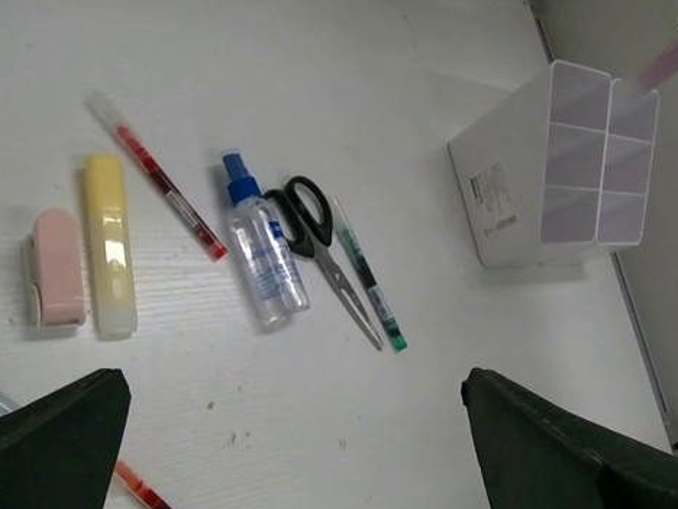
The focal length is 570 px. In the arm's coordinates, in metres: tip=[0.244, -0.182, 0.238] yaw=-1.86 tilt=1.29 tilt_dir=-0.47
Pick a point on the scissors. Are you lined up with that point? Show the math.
Scissors: at (312, 231)
Spot straight below the gripper: (104, 460)
Offset right in the image ≈ 0.139 m
Offset up in the image ≈ 0.186 m
Image right, in the arm's axes = (cos(yaw), sin(yaw)) = (cos(-1.86), sin(-1.86)) = (-0.285, -0.958)
Image up, in the arm's axes = (-sin(yaw), cos(yaw)) = (0.958, -0.285)
Move = offset right * image right + offset up * image up = 0.139 * (-0.285, -0.958) + 0.186 * (0.958, -0.285) = (0.139, -0.186) m
New position = tip + move = (0.244, -0.182) + (0.139, -0.186) = (0.383, -0.368) m
Distance to move = sqrt(0.139^2 + (-0.186)^2) = 0.232 m
Lined up (within 0.02 m)? 0.232 >= 0.02, so no
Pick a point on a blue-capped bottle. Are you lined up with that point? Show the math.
Blue-capped bottle: at (271, 273)
Spot straight below the gripper: (104, 460)
Offset right in the image ≈ 0.095 m
Offset up in the image ≈ 0.133 m
Image right, in the arm's axes = (cos(yaw), sin(yaw)) = (cos(-1.86), sin(-1.86)) = (-0.285, -0.958)
Image up, in the arm's axes = (-sin(yaw), cos(yaw)) = (0.958, -0.285)
Move = offset right * image right + offset up * image up = 0.095 * (-0.285, -0.958) + 0.133 * (0.958, -0.285) = (0.100, -0.129) m
New position = tip + move = (0.244, -0.182) + (0.100, -0.129) = (0.344, -0.311) m
Distance to move = sqrt(0.100^2 + (-0.129)^2) = 0.163 m
Lined up (within 0.02 m)? 0.163 >= 0.02, so no
